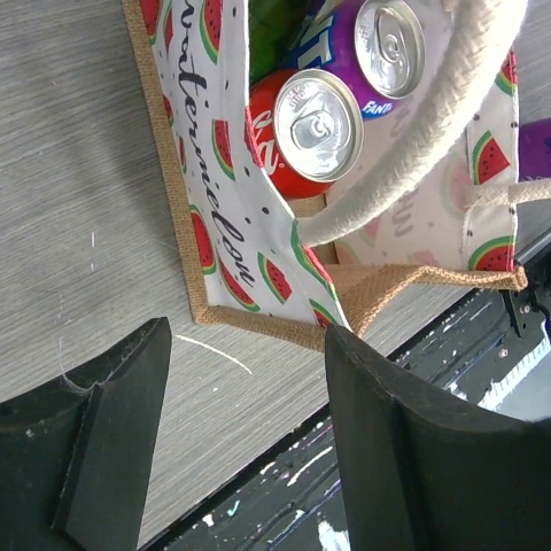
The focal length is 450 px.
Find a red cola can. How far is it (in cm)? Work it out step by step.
Pixel: (304, 132)
Endpoints: (305, 70), (305, 198)
Size in the image = 198 − 70 = 128 px
Real size ≈ 6.0 cm
Depth = focal length × real size / size in the image = 450 × 6.0 / 128 = 21.1 cm
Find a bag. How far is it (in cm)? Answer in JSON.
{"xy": [266, 272], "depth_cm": 21.2}
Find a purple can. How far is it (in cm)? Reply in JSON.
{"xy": [369, 43], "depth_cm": 22.9}
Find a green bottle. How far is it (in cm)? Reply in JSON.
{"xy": [277, 25], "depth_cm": 23.8}
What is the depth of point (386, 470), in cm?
8.2
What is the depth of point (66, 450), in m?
0.07
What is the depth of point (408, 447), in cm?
7.1
